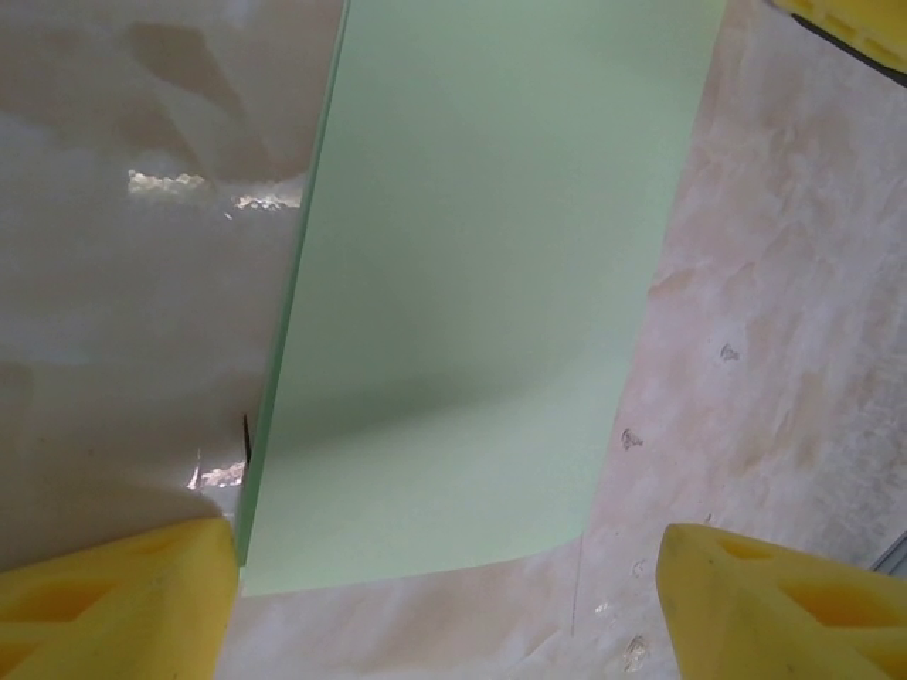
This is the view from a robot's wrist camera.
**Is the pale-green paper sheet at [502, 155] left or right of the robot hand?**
That's right.

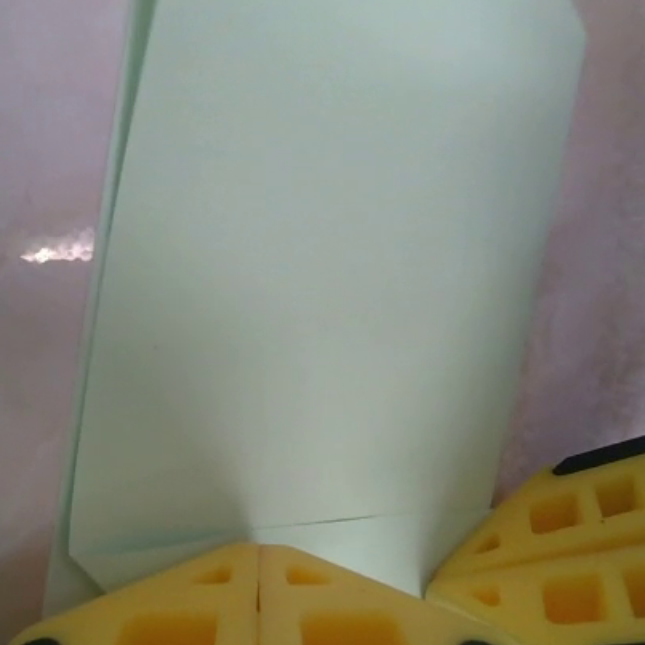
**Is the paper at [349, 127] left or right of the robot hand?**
That's right.

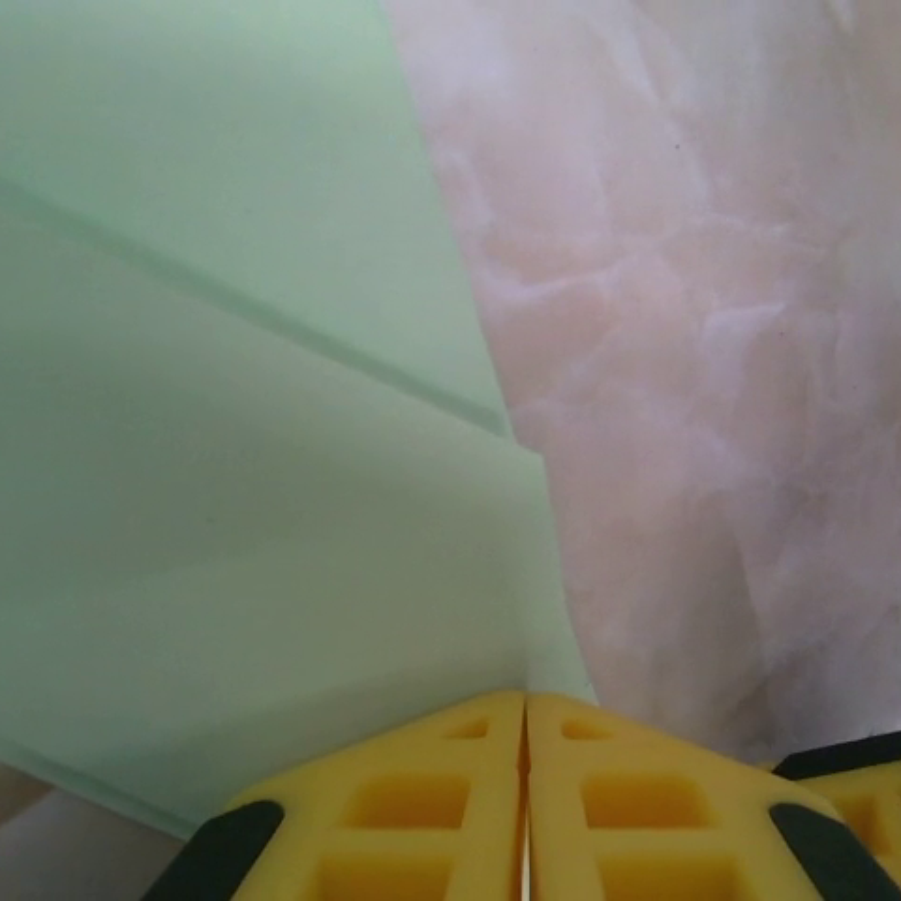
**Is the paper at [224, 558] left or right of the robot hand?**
That's left.

